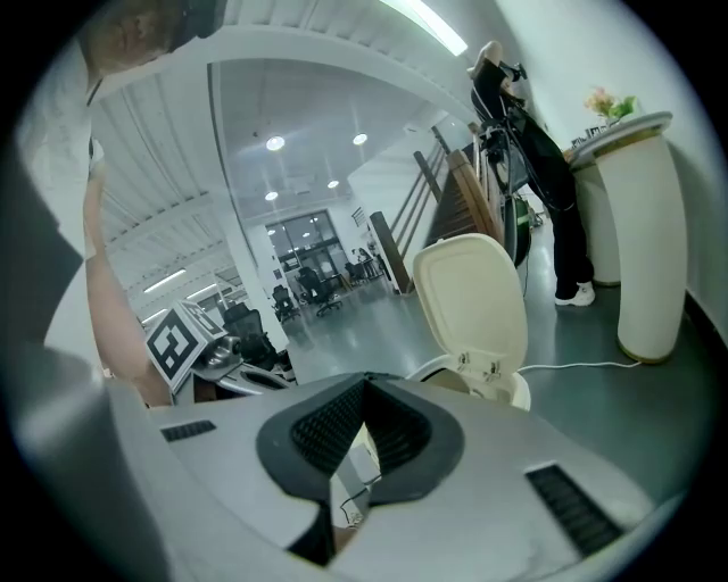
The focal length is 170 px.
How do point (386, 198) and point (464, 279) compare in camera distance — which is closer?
point (464, 279)

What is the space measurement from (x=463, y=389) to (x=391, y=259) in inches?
91.70

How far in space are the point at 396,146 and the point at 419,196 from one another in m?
1.335

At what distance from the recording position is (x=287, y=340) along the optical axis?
2.595 metres

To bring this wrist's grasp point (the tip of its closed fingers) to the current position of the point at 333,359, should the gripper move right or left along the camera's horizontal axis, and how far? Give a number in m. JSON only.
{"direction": "left", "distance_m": 0.287}

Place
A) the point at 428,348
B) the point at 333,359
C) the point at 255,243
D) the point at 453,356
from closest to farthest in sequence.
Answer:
the point at 453,356 → the point at 428,348 → the point at 333,359 → the point at 255,243

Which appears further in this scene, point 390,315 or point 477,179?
point 390,315

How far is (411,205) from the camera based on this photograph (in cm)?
295.2

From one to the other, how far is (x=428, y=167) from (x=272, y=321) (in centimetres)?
457.1

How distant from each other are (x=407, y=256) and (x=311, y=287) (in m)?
2.185

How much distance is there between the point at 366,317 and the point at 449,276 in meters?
2.194

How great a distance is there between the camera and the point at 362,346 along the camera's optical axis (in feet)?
5.335

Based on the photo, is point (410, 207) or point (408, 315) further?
point (410, 207)

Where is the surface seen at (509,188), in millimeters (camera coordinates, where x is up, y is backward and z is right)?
(573, -715, 819)

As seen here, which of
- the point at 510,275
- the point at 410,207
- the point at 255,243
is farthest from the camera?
the point at 255,243

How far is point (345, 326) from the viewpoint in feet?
7.968

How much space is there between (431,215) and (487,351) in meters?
3.568

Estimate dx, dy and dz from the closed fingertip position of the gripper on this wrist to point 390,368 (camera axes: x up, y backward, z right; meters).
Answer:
(-0.484, -0.979, 0.185)

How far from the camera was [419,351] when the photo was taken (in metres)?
1.123

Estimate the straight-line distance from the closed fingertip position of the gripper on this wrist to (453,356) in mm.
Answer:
302

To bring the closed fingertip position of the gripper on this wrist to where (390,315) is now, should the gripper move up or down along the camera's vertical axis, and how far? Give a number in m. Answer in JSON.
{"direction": "down", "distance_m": 0.275}

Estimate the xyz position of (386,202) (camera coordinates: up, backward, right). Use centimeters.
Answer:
(144.4, -267.6, 36.5)

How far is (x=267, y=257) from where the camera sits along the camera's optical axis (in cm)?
630.8

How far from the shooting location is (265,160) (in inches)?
153.42

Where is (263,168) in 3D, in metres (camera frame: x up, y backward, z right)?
(3.633, -4.101, -3.040)

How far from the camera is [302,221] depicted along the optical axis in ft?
22.180

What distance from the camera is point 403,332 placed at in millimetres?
1528
